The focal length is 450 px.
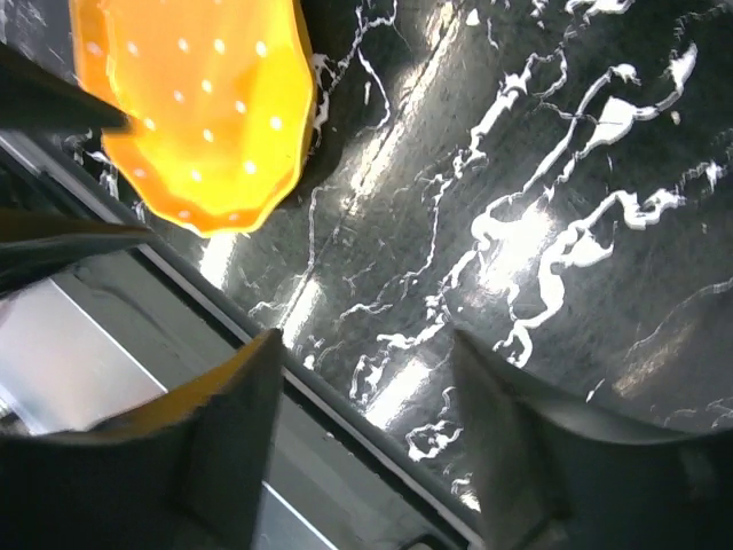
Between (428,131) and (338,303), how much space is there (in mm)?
132

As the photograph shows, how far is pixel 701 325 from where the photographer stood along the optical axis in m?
0.21

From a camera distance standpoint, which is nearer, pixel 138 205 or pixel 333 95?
pixel 333 95

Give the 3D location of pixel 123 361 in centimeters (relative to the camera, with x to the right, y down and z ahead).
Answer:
(-26.9, 8.8, 48.3)

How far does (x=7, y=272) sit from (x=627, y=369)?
12.04 inches

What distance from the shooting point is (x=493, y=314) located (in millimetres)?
259

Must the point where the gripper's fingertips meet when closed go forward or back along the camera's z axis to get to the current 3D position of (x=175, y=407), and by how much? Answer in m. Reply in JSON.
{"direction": "back", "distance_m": 0.066}

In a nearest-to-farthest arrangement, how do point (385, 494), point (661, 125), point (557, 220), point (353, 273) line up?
point (661, 125), point (557, 220), point (353, 273), point (385, 494)

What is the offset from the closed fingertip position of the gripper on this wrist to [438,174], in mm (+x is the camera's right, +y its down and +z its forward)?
(38, -77, 95)

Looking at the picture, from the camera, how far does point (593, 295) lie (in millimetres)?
229

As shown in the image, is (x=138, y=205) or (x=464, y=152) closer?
(x=464, y=152)

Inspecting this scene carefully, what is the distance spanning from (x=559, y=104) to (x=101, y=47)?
0.31 metres

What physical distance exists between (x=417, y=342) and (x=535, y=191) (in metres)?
0.12

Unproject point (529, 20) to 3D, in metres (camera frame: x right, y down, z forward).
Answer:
(0.070, -0.115, 0.197)

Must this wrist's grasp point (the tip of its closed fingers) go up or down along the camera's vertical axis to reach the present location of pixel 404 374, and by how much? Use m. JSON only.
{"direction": "down", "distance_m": 0.045}

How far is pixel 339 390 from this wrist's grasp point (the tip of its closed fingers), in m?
0.21

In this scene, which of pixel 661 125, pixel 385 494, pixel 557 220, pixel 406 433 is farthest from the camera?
pixel 385 494

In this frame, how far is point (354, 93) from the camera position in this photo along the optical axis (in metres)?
0.25

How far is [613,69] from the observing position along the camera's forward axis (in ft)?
0.62

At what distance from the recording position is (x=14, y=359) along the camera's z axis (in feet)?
2.08

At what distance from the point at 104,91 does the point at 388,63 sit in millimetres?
224

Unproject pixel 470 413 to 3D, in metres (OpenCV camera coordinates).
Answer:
(0.026, 0.035, 0.116)

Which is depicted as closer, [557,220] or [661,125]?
[661,125]

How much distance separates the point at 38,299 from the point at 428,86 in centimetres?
53.0

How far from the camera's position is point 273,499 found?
442mm

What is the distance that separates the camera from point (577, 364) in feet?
0.81

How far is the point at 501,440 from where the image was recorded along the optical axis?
0.291 feet
